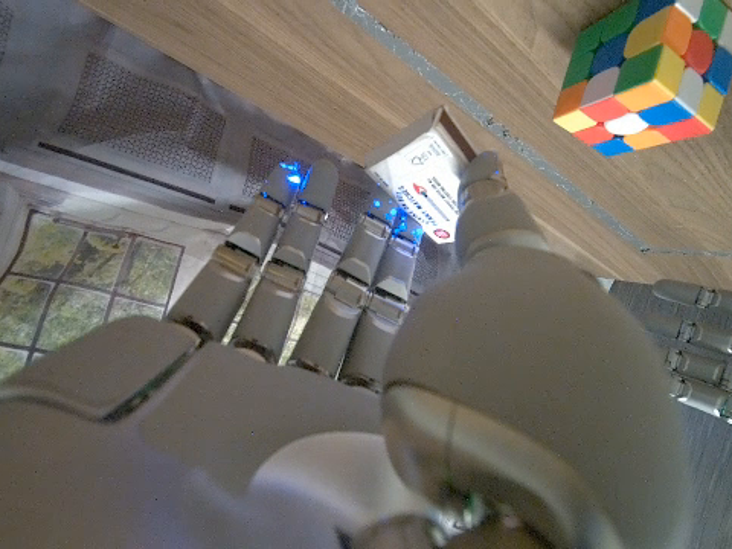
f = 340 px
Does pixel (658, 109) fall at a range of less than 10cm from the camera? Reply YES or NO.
NO.
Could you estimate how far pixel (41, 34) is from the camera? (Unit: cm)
35.9cm.
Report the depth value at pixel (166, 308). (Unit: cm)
38.1cm.
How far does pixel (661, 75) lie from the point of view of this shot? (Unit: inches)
7.3in.
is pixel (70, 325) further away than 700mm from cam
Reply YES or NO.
NO.
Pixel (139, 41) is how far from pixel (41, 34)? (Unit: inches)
3.9in.
